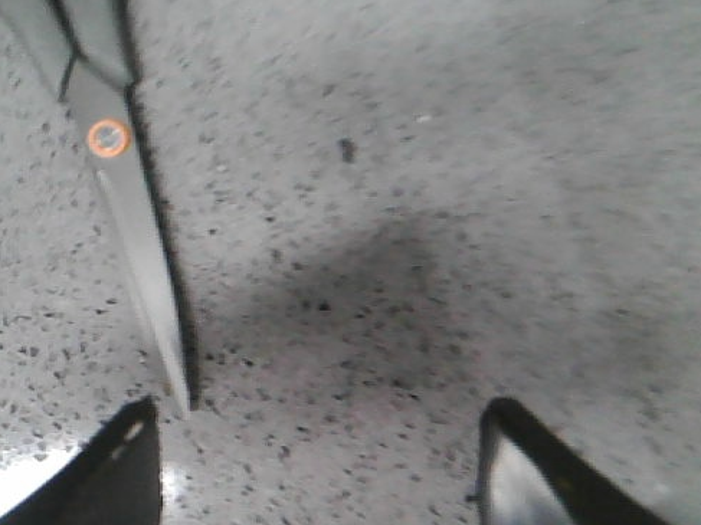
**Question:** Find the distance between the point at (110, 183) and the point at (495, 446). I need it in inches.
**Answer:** 5.5 inches

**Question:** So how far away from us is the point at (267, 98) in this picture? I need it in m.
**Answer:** 0.217 meters

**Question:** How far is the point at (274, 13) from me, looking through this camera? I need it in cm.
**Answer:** 22.0 centimeters

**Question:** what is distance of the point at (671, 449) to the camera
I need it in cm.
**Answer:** 22.8 centimeters

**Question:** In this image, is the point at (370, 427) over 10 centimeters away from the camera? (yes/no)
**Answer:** Yes

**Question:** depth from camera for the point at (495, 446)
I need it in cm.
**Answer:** 10.7 centimeters

